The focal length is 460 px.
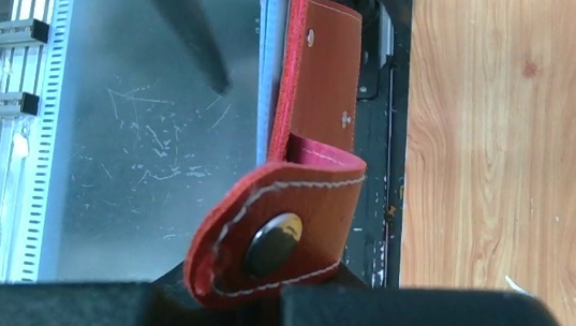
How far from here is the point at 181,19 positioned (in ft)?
0.42

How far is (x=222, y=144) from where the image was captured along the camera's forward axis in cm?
55.0

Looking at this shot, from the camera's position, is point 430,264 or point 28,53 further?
point 28,53

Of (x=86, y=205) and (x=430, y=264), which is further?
(x=86, y=205)

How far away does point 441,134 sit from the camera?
18.12 inches

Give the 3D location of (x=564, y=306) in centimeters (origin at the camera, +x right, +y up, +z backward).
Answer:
(24.4, -12.6, -40.7)

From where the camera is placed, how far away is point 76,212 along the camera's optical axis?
623 mm

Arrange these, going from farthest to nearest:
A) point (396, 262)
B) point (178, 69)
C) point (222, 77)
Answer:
1. point (178, 69)
2. point (396, 262)
3. point (222, 77)

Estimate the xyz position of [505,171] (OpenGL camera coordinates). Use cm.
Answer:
(20.7, -0.7, -43.6)

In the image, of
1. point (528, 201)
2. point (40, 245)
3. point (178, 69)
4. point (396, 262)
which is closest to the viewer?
point (528, 201)

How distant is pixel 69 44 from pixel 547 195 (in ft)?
2.09

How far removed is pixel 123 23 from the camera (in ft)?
2.06

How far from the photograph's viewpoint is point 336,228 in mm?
86

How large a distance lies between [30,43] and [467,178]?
62.9 centimetres

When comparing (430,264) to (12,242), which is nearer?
(430,264)

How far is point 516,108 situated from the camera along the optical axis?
1.435 feet

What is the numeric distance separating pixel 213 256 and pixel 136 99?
0.58 m

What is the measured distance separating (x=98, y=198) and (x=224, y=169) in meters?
0.19

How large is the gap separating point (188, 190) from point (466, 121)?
323 millimetres

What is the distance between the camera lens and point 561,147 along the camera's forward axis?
421mm

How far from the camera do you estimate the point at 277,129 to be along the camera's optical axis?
0.10m

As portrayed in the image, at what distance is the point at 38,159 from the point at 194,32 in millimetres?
623

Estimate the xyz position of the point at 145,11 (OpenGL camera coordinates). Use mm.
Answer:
(-193, 206, -618)
